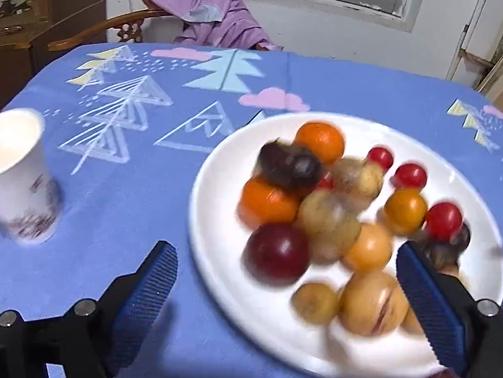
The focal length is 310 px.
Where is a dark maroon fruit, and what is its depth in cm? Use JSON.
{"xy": [278, 248], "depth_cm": 17.3}
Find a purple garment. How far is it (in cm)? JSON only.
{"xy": [217, 19], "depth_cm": 88.2}
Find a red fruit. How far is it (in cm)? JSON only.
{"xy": [443, 221], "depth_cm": 20.4}
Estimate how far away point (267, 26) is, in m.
1.219
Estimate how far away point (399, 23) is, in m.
1.251
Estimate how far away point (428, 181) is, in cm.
29.1
